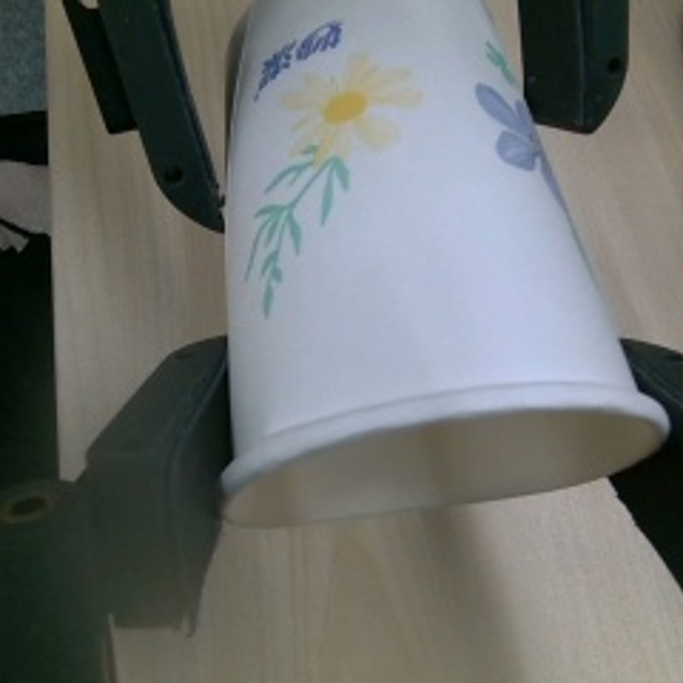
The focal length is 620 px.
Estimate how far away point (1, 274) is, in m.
0.269
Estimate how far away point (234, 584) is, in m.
0.155
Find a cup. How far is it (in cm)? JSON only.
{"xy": [433, 391], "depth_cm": 5.8}
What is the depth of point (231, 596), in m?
0.154
